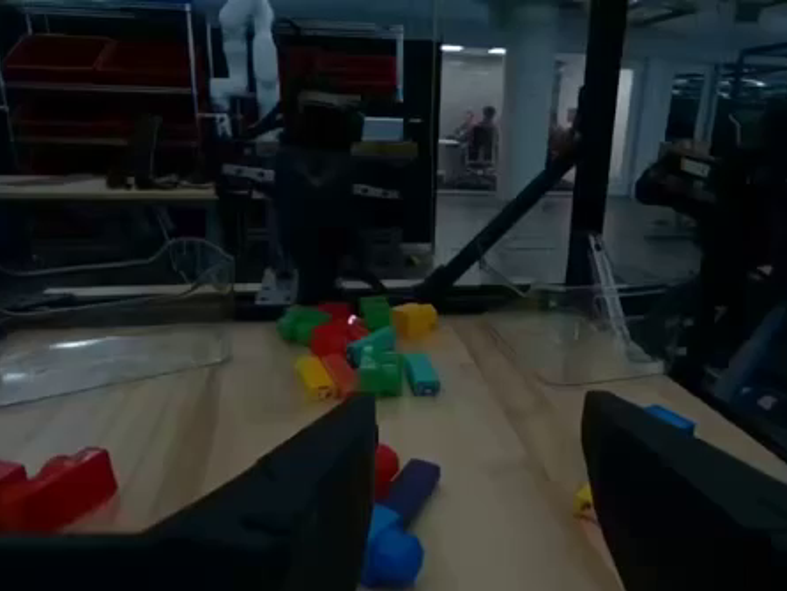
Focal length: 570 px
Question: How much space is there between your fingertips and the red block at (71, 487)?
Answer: 35.9 centimeters.

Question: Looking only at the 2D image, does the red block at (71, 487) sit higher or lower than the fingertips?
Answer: Lower.

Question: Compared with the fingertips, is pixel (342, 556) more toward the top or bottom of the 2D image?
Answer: Bottom.

